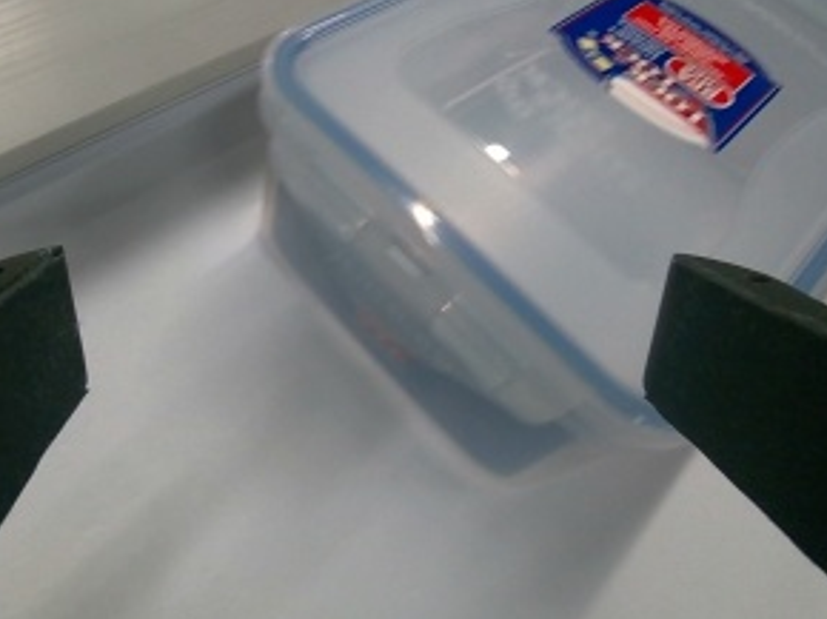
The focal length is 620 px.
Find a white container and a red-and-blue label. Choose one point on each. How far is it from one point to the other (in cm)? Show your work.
White container: at (571, 112), depth: about 14.9 cm
Red-and-blue label: at (688, 81), depth: about 16.4 cm
Gap in the image plane: about 3.9 cm
Depth gap = 16.4 - 14.9 = 1.5 cm
Straight-line distance = sqrt(gap in the image plane^2 + depth gap^2) = sqrt(3.9^2 + 1.5^2) = 4.2 cm
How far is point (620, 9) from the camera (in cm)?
17.4
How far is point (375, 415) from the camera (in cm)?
17.4
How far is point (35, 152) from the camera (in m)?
0.185
